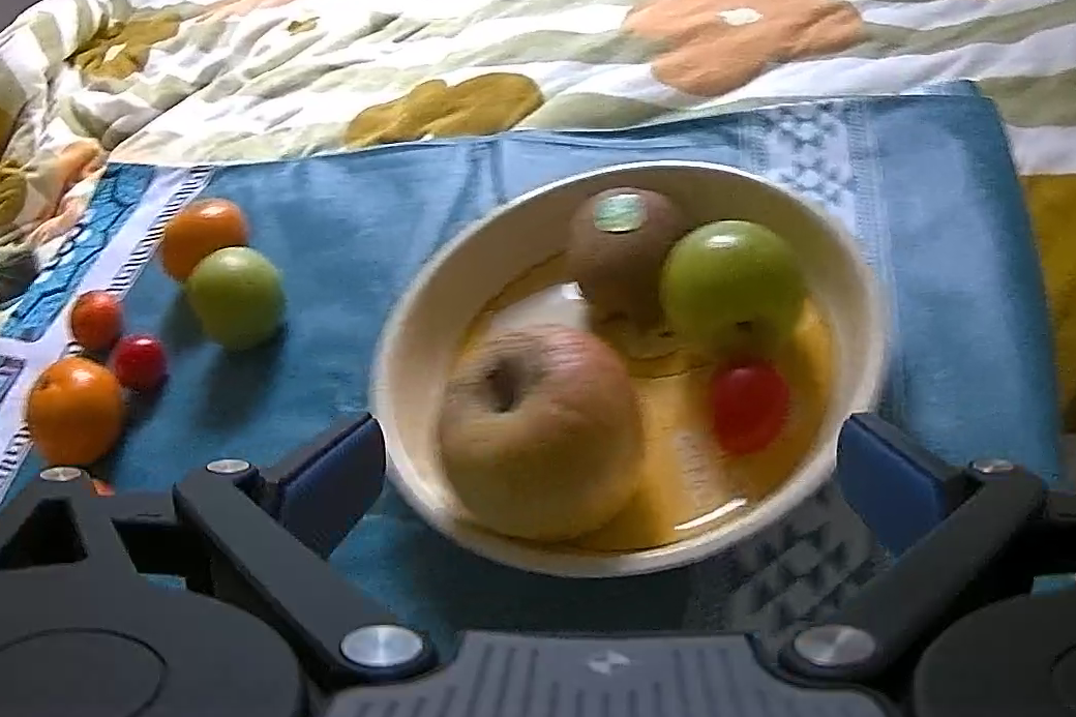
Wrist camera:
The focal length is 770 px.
Q: I'm curious how wide the small red tomato at (748, 404) is. (in m) Just the number.
A: 0.029
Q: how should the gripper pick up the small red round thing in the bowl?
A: close the jaws slowly around its sides with a light grip so it doesn't get squashed or roll away.
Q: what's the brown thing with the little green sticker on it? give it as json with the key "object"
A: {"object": "kiwi"}
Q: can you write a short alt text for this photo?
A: a robot gripper reaches toward a bowl of fruit on a blue cloth, with more colourful fruit scattered to the left.
